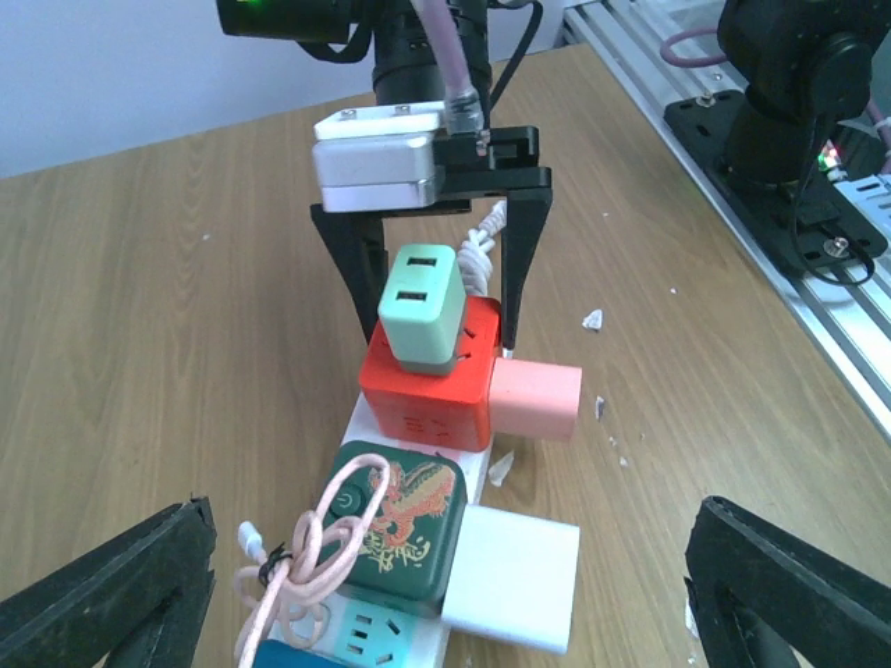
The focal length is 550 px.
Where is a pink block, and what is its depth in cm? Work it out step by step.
Pixel: (533, 397)
Endpoints: (529, 436), (539, 364)
Apparent size = √((539 − 529)² + (436 − 364)²) = 73 px
True size ≈ 3.6 cm
Distance = focal length × true size / apparent size = 550 × 3.6 / 73 = 27.1 cm
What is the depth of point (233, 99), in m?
0.573
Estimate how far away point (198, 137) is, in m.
0.540
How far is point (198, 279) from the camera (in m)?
0.427
